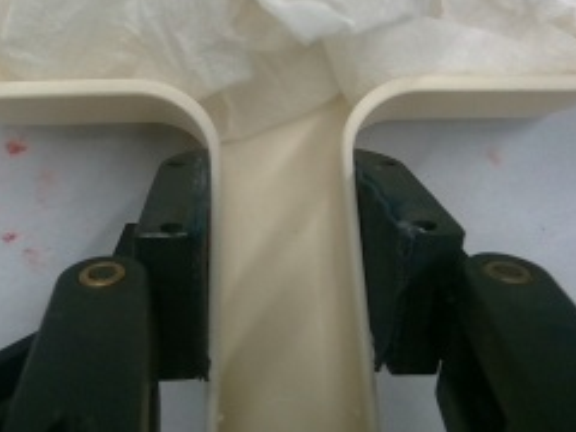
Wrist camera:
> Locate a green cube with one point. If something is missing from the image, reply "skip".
skip
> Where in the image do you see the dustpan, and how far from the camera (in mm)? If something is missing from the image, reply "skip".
[286, 337], 97 mm
